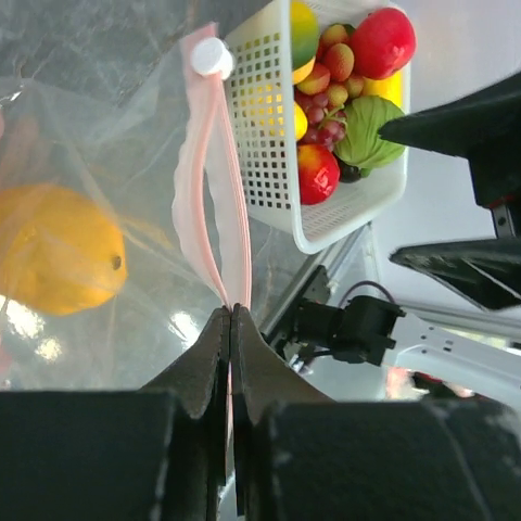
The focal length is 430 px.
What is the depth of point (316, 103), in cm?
51.4
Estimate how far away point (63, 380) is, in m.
0.348
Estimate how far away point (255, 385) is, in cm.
8.2
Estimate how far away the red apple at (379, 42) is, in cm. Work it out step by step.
Actual size ≈ 7.1 cm
Opposite edges: (364, 20), (397, 69)
Size in pixels = √((397 − 364)² + (69 − 20)²) = 59 px
Distance = focal length × actual size ÷ size in pixels = 430 × 7.1 ÷ 59 = 51.7 cm
